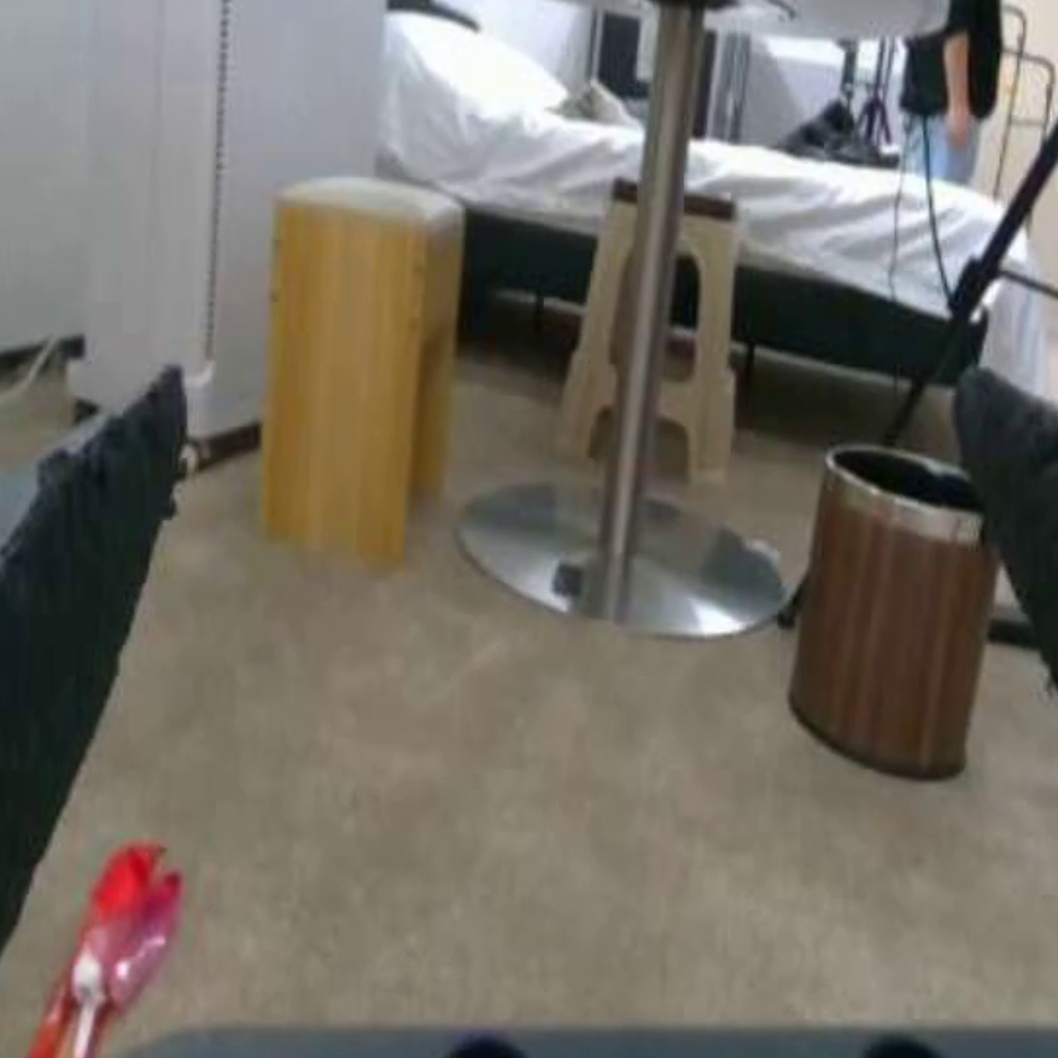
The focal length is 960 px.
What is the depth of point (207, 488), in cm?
159.2
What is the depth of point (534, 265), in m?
2.689
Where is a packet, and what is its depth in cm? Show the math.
Location: (98, 959)
Edge pixels: (65, 971), (136, 999)
Apparent size = sqrt((136 - 65)^2 + (999 - 971)^2) = 76 px
Actual size ≈ 5.6 cm
Depth = focal length * actual size / apparent size = 960 * 5.6 / 76 = 70.7 cm
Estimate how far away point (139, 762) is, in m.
0.948
